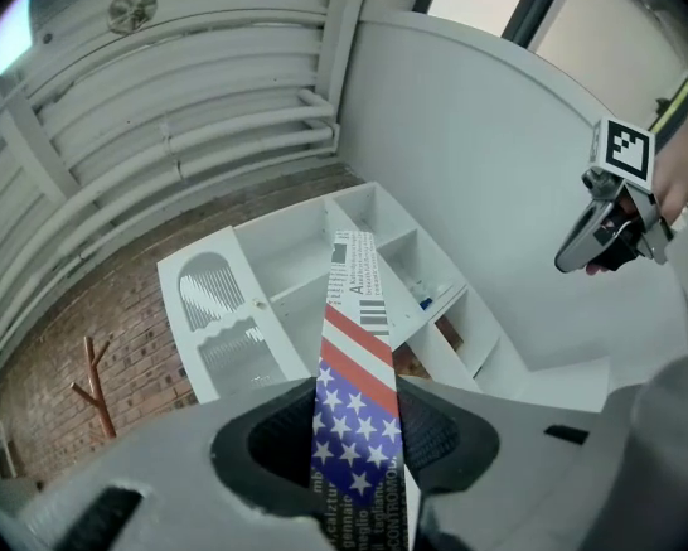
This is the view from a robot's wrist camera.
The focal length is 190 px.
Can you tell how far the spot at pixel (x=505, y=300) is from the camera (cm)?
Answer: 85.4
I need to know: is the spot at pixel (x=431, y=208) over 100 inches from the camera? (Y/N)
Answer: N
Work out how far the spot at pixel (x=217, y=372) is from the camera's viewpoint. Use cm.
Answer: 42.0
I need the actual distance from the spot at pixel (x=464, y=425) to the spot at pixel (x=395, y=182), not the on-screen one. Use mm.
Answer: 1393
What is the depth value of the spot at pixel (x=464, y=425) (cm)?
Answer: 4.7
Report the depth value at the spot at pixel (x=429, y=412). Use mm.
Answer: 66
